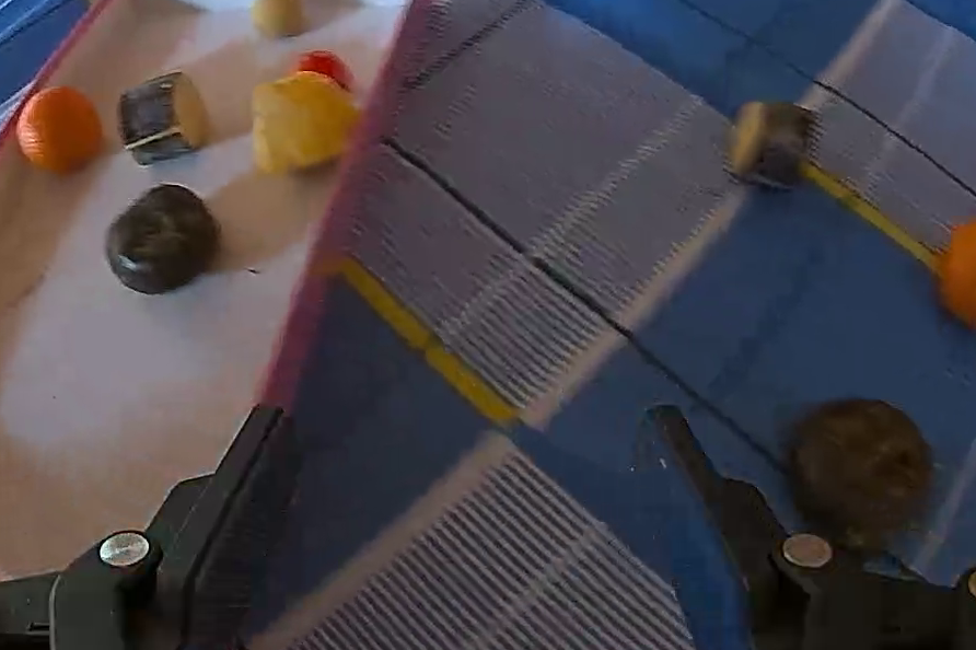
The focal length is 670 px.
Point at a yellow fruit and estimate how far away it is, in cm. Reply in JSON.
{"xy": [304, 120], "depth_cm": 22.5}
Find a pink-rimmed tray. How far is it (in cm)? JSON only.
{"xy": [61, 397], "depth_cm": 21.7}
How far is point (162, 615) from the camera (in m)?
0.063
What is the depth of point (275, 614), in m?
0.172
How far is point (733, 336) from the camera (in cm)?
21.3
